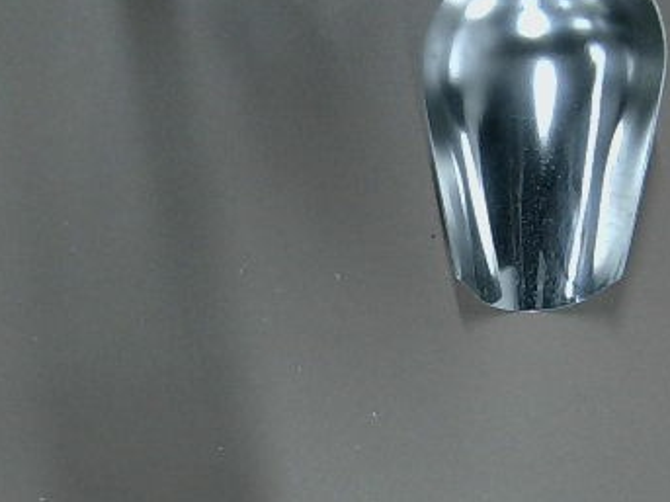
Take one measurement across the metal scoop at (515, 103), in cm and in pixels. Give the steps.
True size: about 9.2 cm
Endpoints: (426, 103), (657, 103)
Size in pixels = 657 - 426 = 231 px
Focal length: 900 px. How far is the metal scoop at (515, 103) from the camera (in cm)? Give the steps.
Distance = focal length * true size / size in pixels = 900 * 9.2 / 231 = 35.8 cm
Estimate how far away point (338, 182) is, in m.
0.404
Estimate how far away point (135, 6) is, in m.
0.409
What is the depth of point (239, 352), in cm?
40.6
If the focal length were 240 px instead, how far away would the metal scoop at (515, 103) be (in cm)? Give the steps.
Distance = focal length * true size / size in pixels = 240 * 9.2 / 231 = 9.6 cm
